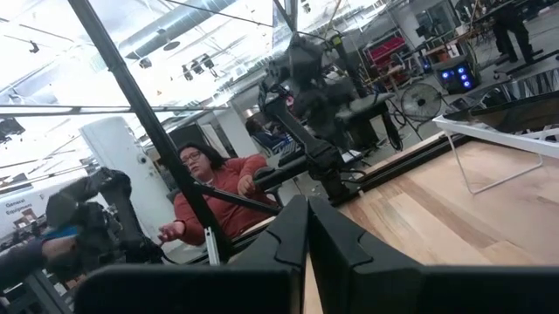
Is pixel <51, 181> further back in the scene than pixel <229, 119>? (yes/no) No.
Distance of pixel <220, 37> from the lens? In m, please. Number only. 4.41
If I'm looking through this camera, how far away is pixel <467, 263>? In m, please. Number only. 0.36
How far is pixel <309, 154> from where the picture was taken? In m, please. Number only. 0.76
